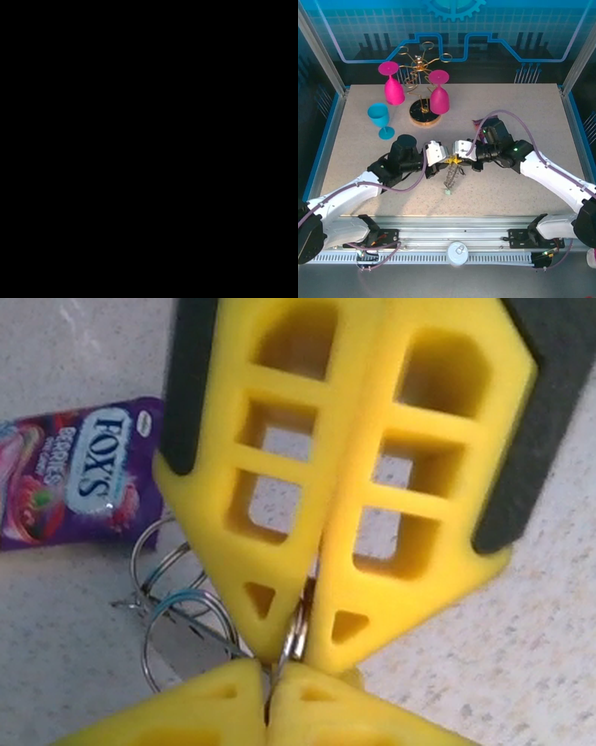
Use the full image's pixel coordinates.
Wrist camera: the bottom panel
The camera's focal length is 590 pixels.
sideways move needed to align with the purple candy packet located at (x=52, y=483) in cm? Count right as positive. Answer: -14.0
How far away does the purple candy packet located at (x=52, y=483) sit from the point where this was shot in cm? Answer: 37.7
